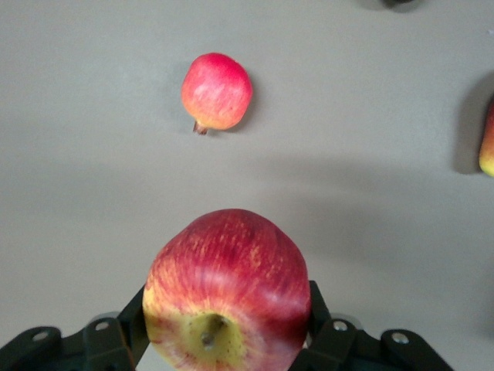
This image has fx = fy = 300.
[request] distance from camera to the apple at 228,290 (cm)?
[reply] 10.9 cm.
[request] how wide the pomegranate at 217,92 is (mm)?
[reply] 75 mm.
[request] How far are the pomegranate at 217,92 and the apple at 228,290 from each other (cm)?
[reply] 23.6 cm.
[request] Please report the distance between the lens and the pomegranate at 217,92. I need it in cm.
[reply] 30.2 cm.
